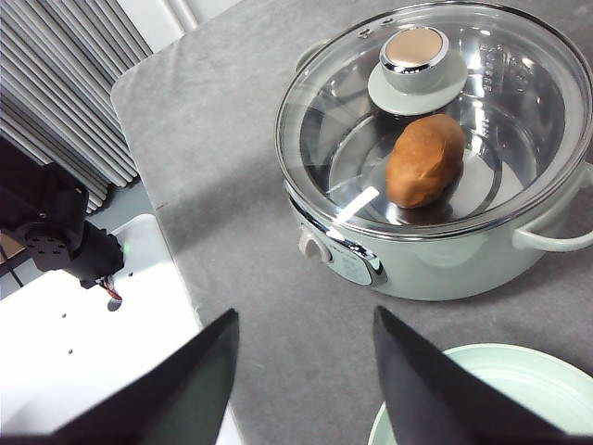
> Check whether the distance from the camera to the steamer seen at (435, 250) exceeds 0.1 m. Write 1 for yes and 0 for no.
1
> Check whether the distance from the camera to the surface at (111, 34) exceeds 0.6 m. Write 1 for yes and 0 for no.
1
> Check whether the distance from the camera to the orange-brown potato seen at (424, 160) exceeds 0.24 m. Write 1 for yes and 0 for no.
1
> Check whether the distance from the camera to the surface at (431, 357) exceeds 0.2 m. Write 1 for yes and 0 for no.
0
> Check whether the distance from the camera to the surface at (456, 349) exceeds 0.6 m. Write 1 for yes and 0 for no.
0
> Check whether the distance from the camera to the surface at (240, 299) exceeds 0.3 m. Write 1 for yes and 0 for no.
1
